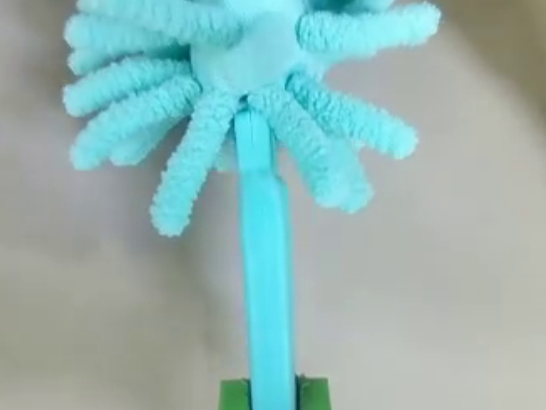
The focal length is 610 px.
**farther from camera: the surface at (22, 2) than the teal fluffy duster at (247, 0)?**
yes

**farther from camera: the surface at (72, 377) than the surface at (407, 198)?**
no

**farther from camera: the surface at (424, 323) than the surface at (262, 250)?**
yes

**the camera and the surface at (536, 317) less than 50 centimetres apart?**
yes

